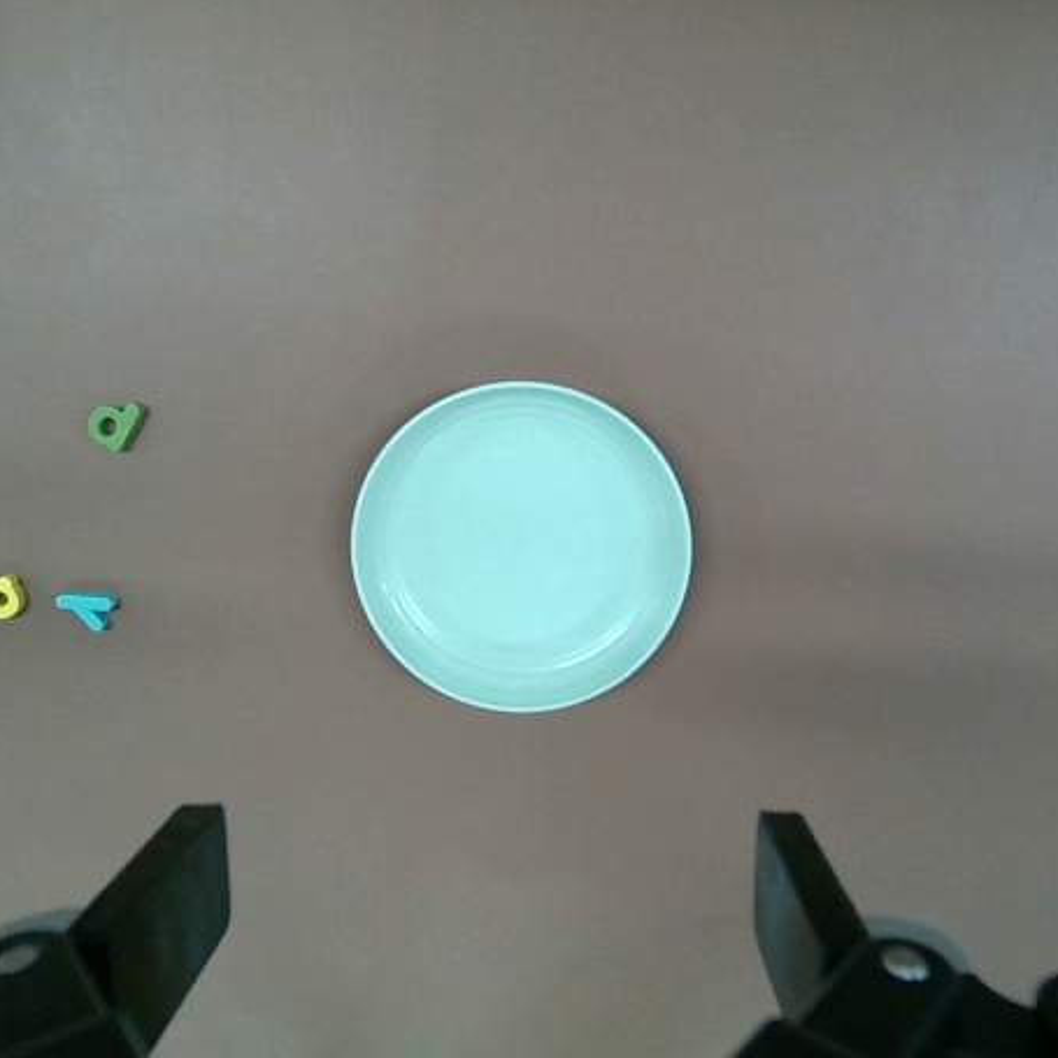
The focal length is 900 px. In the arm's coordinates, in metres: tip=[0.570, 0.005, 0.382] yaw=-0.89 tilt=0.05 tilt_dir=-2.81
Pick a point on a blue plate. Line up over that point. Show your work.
Blue plate: at (519, 524)
Where the gripper would land: (546, 498)
Offset right in the picture: about -0.016 m
Offset up in the picture: about -0.015 m
Picture right, in the arm's axes = (cos(yaw), sin(yaw)) = (cos(-0.89), sin(-0.89)) = (0.629, -0.777)
Picture up, in the arm's axes = (-sin(yaw), cos(yaw)) = (0.777, 0.629)
Move = offset right * picture right + offset up * picture up = -0.016 * (0.629, -0.777) + (-0.015) * (0.777, 0.629) = (-0.022, 0.003) m
Goal = tip + move = (0.570, 0.005) + (-0.022, 0.003) = (0.548, 0.008) m
Distance to move = sqrt((-0.022)^2 + 0.003^2) = 0.022 m
Lined up before moving (within 0.02 m)? 0.022 >= 0.02, so no
